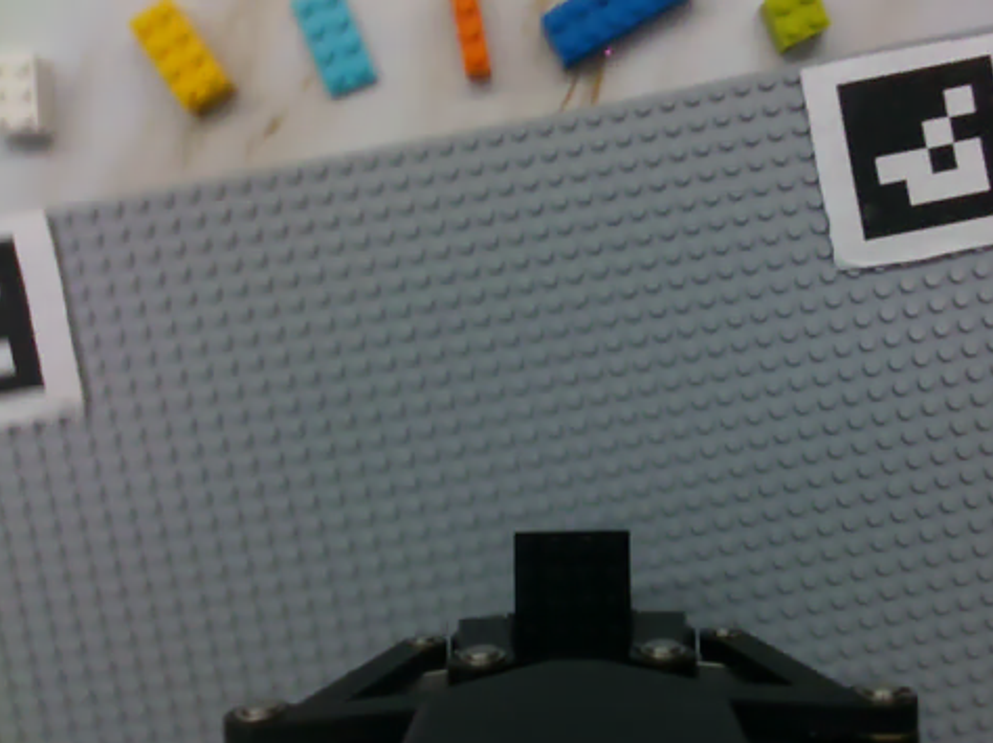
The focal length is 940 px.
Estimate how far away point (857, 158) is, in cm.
30.1
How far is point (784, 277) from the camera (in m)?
0.303
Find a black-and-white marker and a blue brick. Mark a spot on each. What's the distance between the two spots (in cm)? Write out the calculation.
Black-and-white marker: pixel (924, 116), depth ≈ 30.1 cm
Blue brick: pixel (346, 72), depth ≈ 29.6 cm
Difference across the image ≈ 18.3 cm
Depth difference = 30.1 - 29.6 = 0.5 cm
Straight-line distance = √(difference across the image² + depth difference²) = √(18.3² + 0.5²) = 18.3 cm
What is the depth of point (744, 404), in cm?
30.4
